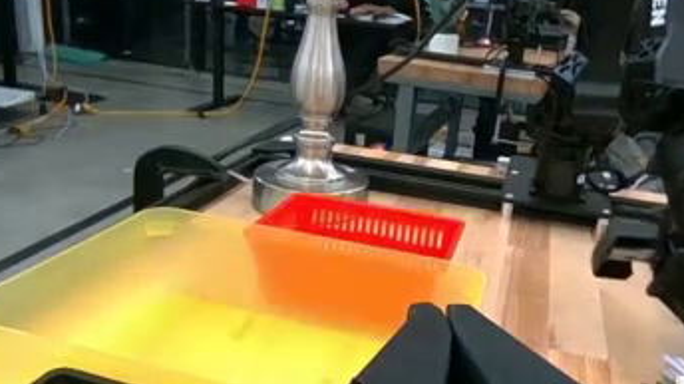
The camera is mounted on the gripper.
From the jaws, how far left or right is the yellow bin at (x=154, y=309)? (in centimetres) Round it. left 18 cm
If the hand keeps moving straight where it points, how far until the fingertips are level with the yellow bin at (x=154, y=309)? (in centimetres) Round it. 32 cm
